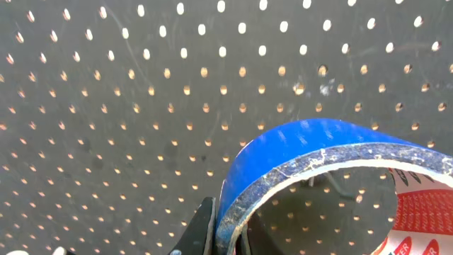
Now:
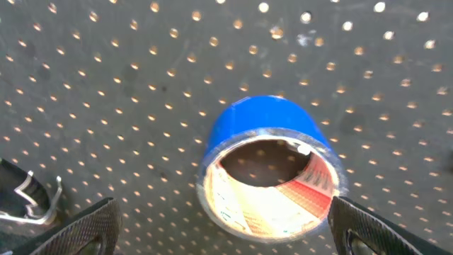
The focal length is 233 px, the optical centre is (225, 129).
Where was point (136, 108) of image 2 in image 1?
[180, 180]
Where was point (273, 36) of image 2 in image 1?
[297, 92]
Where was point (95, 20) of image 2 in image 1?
[138, 111]
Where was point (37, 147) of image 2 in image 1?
[92, 233]
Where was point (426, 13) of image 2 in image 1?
[437, 42]
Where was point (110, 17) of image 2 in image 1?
[150, 106]
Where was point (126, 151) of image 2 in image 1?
[174, 224]
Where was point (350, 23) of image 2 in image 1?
[365, 66]
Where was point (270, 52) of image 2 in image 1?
[297, 106]
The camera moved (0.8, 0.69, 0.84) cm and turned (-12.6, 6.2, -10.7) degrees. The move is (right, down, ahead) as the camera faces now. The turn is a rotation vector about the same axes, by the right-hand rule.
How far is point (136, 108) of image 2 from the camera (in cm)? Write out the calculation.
In image 1: (180, 180)
Lens distortion: small
With the camera's turn undone = (180, 180) rotated by (12.6, -6.2, 10.7) degrees = (150, 117)
Disparity in x = 150 - 136 = 14 px
Pixels from centre = 150 - 225 = -75 px
Depth = (focal length * move right - pixels from centre * move ahead) / disparity = (233 * 0.8 - (-75) * 0.84) / 14 = (186.4 - (-63)) / 14 = 249.4 / 14 = 17.8 cm
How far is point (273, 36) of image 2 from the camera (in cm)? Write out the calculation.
In image 1: (297, 92)
Lens distortion: small
With the camera's turn undone = (297, 92) rotated by (12.6, -6.2, 10.7) degrees = (284, 51)
Disparity in y = 51 - 36 = 15 px
Pixels from centre = 51 - 129 = -78 px
Depth = (focal length * move down - pixels from centre * move ahead) / disparity = (233 * 0.69 - (-78) * 0.84) / 15 = (160.77 - (-65.52)) / 15 = 226.29 / 15 = 15.1 cm
